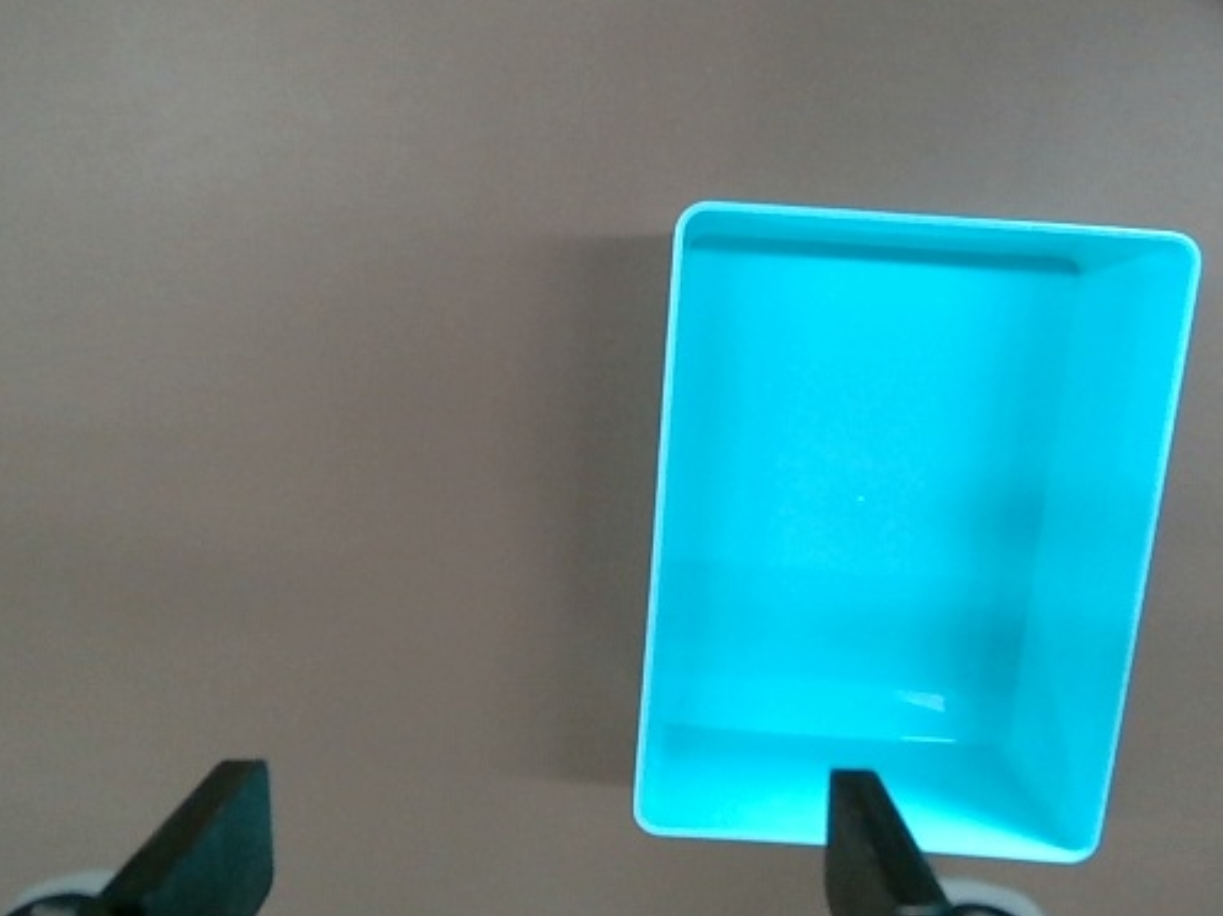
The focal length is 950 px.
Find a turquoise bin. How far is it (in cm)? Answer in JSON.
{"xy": [922, 408], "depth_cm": 54.7}
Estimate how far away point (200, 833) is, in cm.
12.5
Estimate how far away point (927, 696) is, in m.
0.58
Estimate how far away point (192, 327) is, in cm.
54.9
